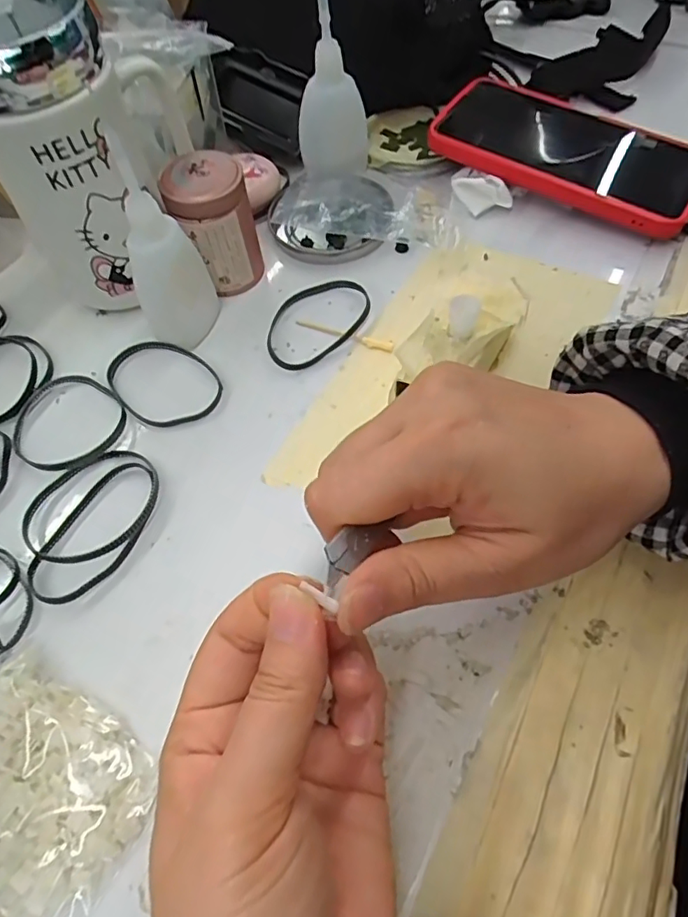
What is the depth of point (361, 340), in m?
0.314
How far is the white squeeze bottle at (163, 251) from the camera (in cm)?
28.4
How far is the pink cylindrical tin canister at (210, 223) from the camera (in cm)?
32.1
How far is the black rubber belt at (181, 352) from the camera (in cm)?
30.4
